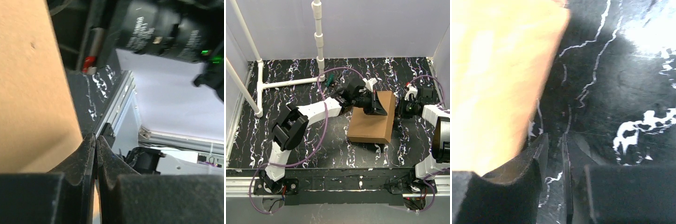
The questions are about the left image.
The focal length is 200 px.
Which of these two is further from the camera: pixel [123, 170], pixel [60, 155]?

pixel [60, 155]

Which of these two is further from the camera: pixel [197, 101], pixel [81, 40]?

pixel [197, 101]

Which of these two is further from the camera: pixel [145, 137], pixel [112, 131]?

pixel [145, 137]

